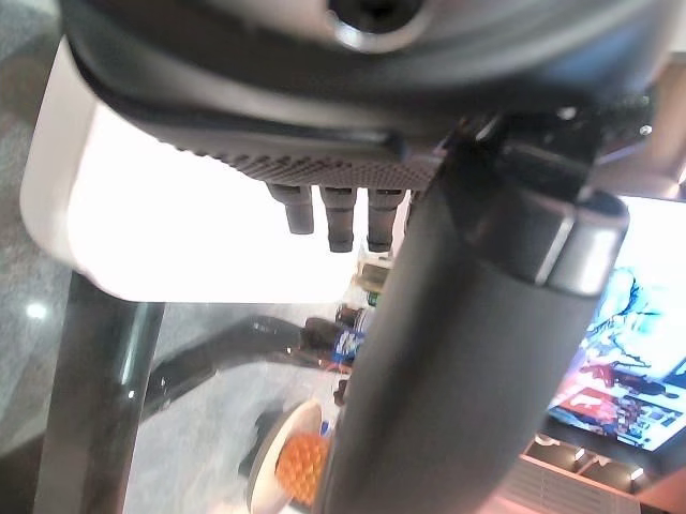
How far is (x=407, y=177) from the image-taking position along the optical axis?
79mm

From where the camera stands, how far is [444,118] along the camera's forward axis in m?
0.050

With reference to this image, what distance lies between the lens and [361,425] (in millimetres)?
70

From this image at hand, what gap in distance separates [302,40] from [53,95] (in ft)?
0.618

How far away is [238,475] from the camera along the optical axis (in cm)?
46.6

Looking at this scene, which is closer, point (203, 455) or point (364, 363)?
point (364, 363)

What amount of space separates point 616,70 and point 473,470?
0.226 feet

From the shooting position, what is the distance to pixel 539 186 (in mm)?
48

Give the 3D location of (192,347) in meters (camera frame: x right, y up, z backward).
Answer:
(-0.177, -0.082, -0.347)

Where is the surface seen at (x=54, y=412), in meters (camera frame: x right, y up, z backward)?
(-0.229, -0.107, -0.242)

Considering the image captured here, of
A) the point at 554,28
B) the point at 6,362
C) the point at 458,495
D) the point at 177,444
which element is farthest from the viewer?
the point at 177,444

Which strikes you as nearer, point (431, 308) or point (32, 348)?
point (431, 308)

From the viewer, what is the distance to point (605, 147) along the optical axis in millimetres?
51

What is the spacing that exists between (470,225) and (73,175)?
0.185m

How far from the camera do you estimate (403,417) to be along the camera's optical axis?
0.204ft

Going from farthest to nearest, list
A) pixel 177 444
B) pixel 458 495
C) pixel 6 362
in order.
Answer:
pixel 177 444
pixel 6 362
pixel 458 495

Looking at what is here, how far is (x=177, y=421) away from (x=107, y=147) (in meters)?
0.303

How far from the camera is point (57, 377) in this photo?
239mm

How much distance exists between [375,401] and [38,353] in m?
0.277

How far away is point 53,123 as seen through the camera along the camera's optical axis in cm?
15.5

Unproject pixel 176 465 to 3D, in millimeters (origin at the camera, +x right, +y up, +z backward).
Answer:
(-202, -217, -361)

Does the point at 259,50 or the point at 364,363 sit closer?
the point at 259,50

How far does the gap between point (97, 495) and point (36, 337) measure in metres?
0.164
